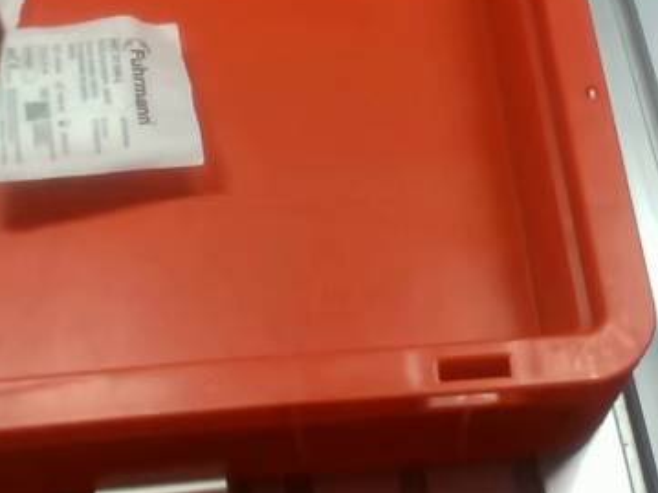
Input: How far back from the lens is the bandage at <85, 98>? Answer in meters.
Output: 0.424 meters
Input: How far away does the red box floor at <358, 136> sit from the point where this was shot? Answer in meters.
Output: 0.450 meters
Input: Give the depth of the spot at <530, 208> relative to the camera. Answer in meters.
Output: 0.413 meters
Input: In this picture, how far from the camera is the spot at <288, 220>? Answer in meters.
Output: 0.434 meters
Input: Estimate the camera's range to the spot at <239, 162>. Answer in meters.
Output: 0.445 meters
Input: What's the z-distance of the spot at <204, 186> from the camera? Answer in meters.
Output: 0.441 meters
Input: I want to know how far the spot at <492, 477> is from the camera. Answer in meters.
Output: 0.389 meters
Input: Please report the distance between the lens and the spot at <358, 462>. Answer in meters.
Output: 0.377 meters
